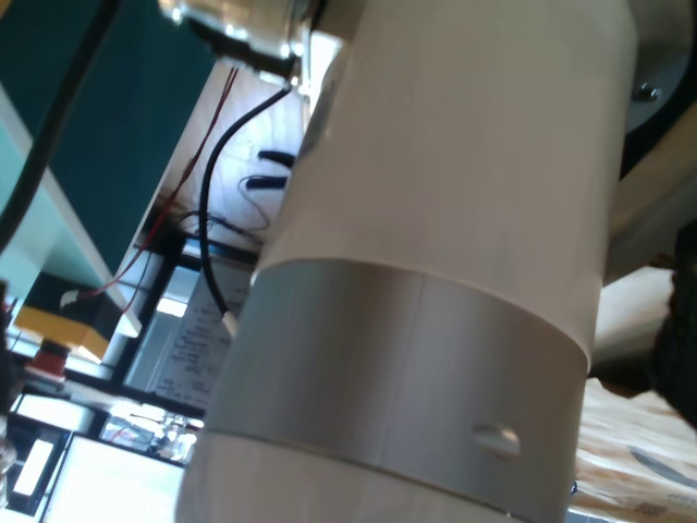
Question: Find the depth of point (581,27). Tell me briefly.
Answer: The range from the camera to point (581,27) is 17.0cm.

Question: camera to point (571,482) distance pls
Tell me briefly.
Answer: In camera coordinates, point (571,482) has a depth of 14.6cm.

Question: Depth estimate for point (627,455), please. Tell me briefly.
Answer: Looking through the camera, point (627,455) is about 46.5cm away.

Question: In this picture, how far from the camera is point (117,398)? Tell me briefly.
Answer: In camera coordinates, point (117,398) has a depth of 187.5cm.

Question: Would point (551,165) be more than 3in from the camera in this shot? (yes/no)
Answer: yes

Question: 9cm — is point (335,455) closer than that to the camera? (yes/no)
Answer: no

